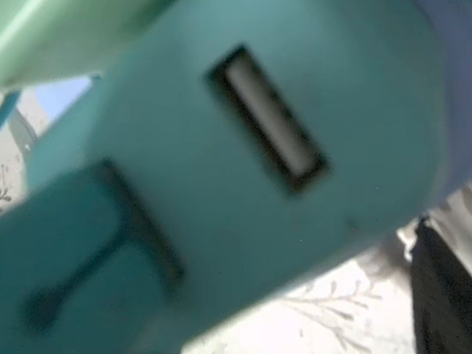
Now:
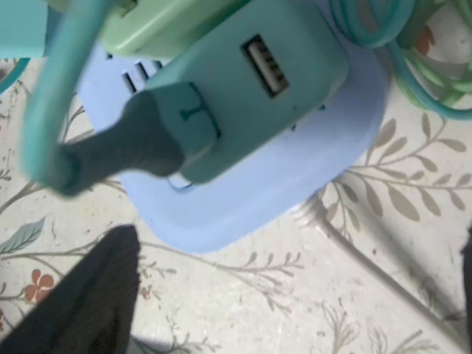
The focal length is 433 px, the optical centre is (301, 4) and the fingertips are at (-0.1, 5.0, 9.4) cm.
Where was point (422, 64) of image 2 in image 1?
out of view
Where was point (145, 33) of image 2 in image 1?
[8, 52]
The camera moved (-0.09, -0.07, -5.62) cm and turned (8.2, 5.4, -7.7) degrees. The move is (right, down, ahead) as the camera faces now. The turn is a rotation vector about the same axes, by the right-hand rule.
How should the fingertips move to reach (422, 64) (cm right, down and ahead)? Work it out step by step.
Match in image 1: out of view, so can't triangulate
Estimated depth ≈ 15.3 cm
Right of the camera = (x − centre x) × depth / focal length = (422 − 301) × 15.3 / 433 = 4.3 cm
Down from the camera = (y − centre y) × depth / focal length = (64 − 4) × 15.3 / 433 = 2.1 cm
Offset = (right, down, depth) − fingertips = (4.3, 2.1, 15.3) − (-0.1, 5.0, 9.4) = (4.4, -2.9, 5.9) cm
Would closing now pinch that exact spot? no
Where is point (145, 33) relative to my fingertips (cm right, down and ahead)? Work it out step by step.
Match in image 1: (8, 52)
Lens distortion: small
Without the rotation = (8, 52) rotated by (-8.2, -5.4, 7.7) degrees = (-72, 75)
Shift in x = -72 − 145 = -217 px
Pixels from centre = -72 − 301 = -373 px
Depth = (focal length × move right − pixels from centre × move ahead) / shift = (433 × (-0.09) − (-373) × (-5.62)) / (-217) = (-38.97 − 2096.26) / (-217) = -2135.23 / (-217) = 9.8 cm
Right of the camera = (x − centre x) × depth / focal length = (145 − 301) × 9.8 / 433 = -3.5 cm
Down from the camera = (y − centre y) × depth / focal length = (33 − 4) × 9.8 / 433 = 0.7 cm
Offset = (right, down, depth) − fingertips = (-3.5, 0.7, 9.8) − (-0.1, 5.0, 9.4) = (-3.4, -4.3, 0.4) cm
Would closing now pinch that exact spot? no
